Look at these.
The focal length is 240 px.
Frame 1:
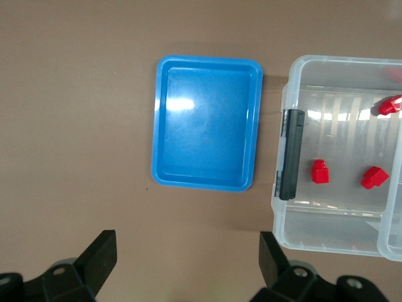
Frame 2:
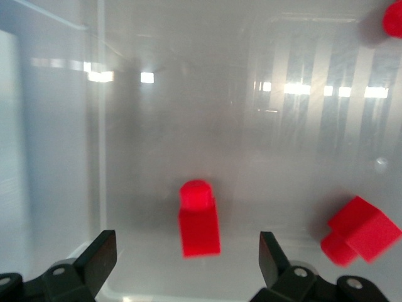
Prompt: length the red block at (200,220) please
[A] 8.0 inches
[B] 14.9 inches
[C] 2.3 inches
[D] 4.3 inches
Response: C

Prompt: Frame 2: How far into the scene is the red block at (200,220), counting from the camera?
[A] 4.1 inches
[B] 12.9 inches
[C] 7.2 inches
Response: C

